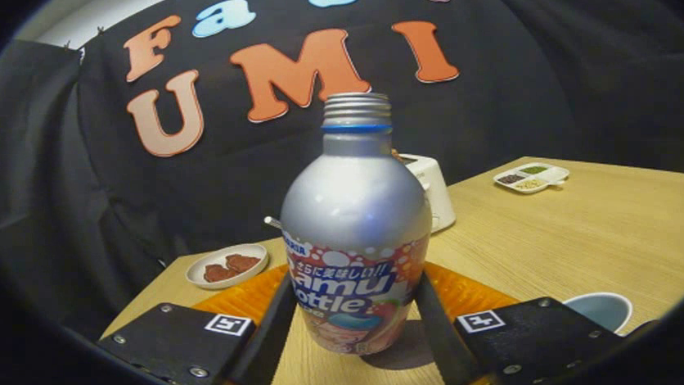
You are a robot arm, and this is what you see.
Of the bottle near x=356, y=226 and point x=262, y=51, the camera is closer to the bottle near x=356, y=226.
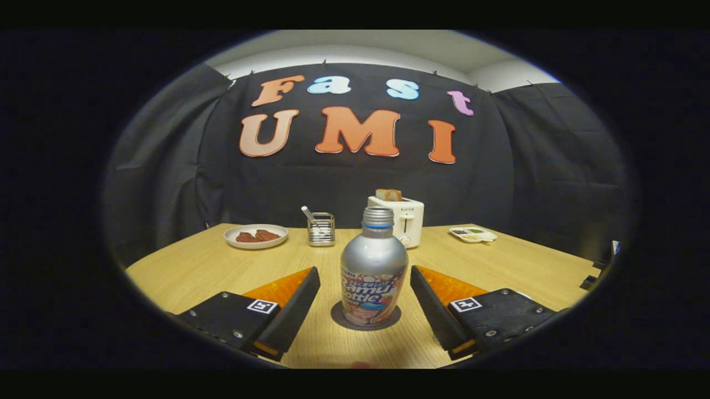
Of the white toaster near x=407, y=220 and the silver bottle near x=373, y=271, the camera is closer to the silver bottle.
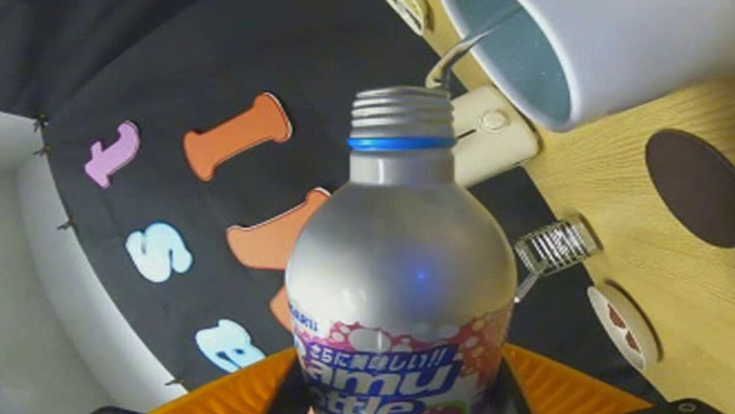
Of the dark round coaster near x=699, y=186 and the printed label near x=395, y=397, the camera is closer to the printed label.
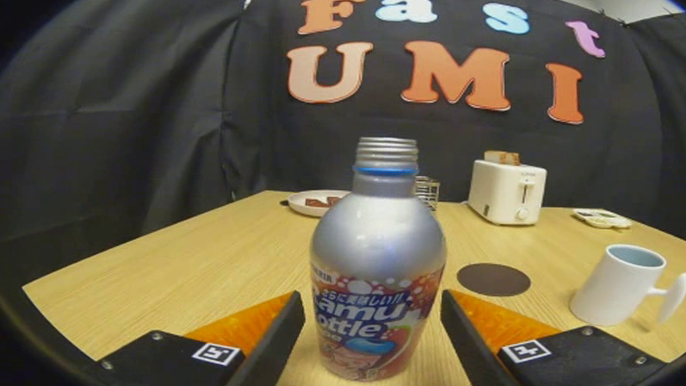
Of the toaster near x=507, y=190 and the table near x=192, y=264, the camera is closer to the table.
